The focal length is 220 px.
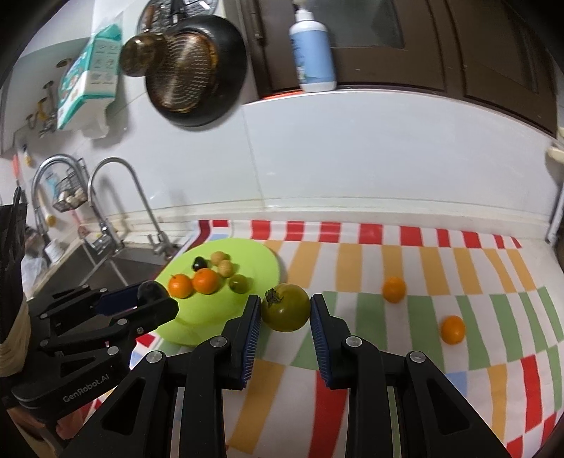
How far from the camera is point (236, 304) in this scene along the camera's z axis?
0.283 m

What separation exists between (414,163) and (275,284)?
292 millimetres

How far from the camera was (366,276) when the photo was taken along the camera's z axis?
0.295 metres

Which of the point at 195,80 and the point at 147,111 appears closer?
the point at 195,80

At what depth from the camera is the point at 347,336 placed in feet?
0.274

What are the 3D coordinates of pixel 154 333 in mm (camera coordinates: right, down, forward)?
(-194, 135, 259)

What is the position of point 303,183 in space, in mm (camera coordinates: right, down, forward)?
(31, -104, 374)

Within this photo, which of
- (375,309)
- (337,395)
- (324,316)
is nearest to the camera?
(324,316)

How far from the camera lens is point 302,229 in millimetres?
397

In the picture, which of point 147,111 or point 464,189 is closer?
point 464,189

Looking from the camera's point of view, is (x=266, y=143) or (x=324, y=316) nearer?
(x=324, y=316)

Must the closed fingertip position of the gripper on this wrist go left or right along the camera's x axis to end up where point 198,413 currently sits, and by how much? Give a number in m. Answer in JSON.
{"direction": "left", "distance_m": 0.025}

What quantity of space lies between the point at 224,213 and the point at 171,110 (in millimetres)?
239

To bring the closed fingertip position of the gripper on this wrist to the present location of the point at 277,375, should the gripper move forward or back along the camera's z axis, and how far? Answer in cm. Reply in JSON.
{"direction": "forward", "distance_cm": 7.0}

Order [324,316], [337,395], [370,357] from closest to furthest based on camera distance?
[370,357] < [324,316] < [337,395]

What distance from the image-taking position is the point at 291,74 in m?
0.309

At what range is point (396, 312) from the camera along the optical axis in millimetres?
236

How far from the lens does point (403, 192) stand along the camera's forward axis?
331 mm

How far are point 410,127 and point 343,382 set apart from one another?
0.347 meters

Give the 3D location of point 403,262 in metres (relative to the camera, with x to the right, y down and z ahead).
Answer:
(0.182, 0.031, 0.300)

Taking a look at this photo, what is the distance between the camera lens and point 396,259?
0.309 metres

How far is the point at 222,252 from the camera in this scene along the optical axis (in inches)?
14.00

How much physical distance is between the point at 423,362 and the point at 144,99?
56.4 centimetres

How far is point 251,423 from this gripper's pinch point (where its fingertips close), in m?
0.147

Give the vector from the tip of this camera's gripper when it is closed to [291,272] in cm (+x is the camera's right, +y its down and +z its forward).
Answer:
(0.8, 1.0, 19.7)

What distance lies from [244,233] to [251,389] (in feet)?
1.001

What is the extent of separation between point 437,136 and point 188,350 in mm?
477
